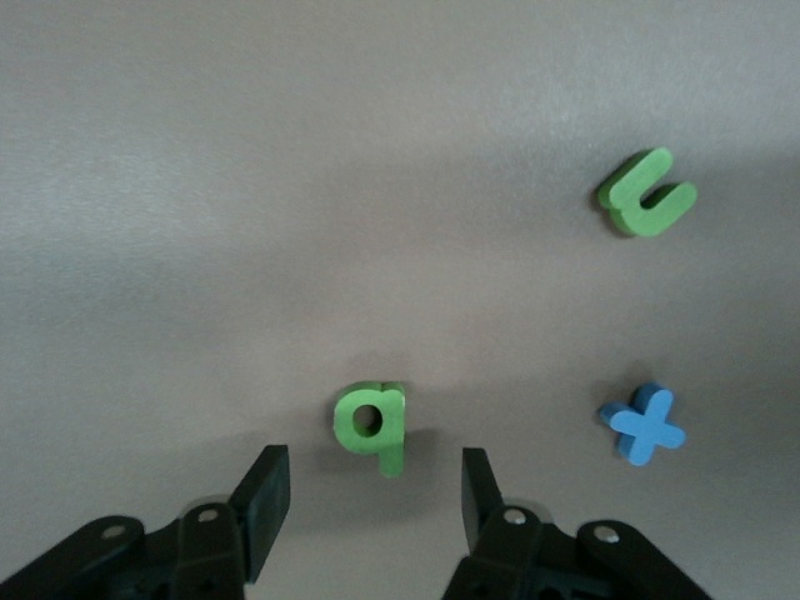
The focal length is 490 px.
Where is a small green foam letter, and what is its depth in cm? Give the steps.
Location: (381, 436)
Endpoints: (334, 429), (404, 429)
Size in the image = 404 − 334 = 70 px
True size ≈ 2.4 cm
Distance = focal length × true size ÷ size in the image = 490 × 2.4 ÷ 70 = 16.8 cm
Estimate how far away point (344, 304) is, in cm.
16.1
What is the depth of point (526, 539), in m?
0.106
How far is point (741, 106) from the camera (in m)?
0.157
